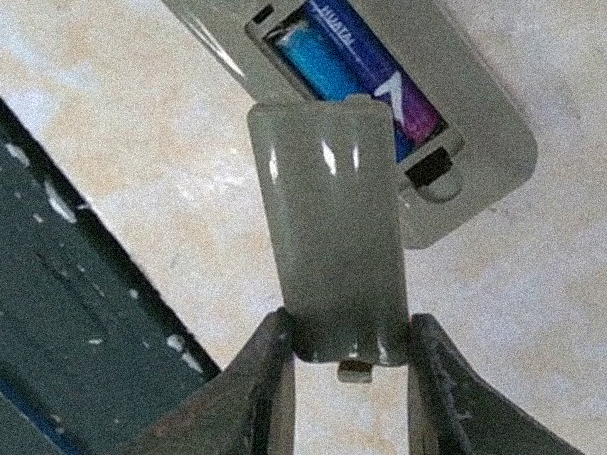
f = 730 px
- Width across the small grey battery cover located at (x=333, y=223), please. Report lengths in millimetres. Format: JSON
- {"answer_mm": 23}
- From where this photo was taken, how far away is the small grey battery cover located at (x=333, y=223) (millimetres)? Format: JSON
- {"answer_mm": 126}
